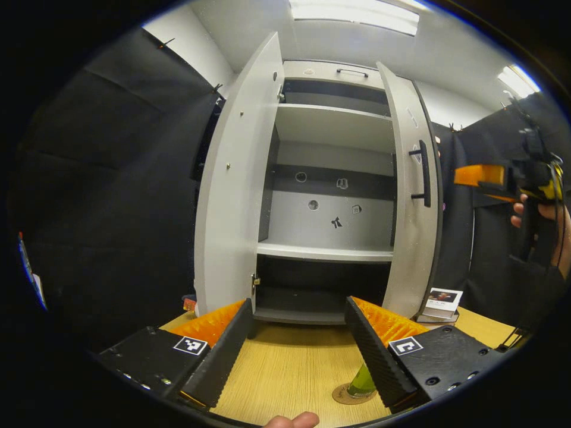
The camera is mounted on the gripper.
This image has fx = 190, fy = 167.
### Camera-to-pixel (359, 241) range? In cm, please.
Roughly 68.9 centimetres.

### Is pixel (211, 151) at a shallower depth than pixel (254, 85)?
Yes.

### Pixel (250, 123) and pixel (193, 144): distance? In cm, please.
roughly 99.6 centimetres

